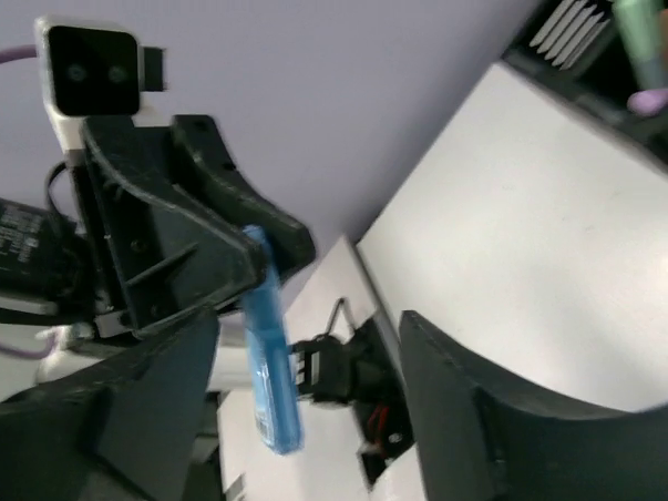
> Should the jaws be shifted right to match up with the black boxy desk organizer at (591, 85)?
yep
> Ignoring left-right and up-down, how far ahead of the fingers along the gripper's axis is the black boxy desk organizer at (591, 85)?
24.6 centimeters
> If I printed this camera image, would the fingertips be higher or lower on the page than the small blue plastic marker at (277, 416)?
higher
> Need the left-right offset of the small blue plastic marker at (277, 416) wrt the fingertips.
left by 1.0 centimeters
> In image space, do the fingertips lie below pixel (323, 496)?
nope
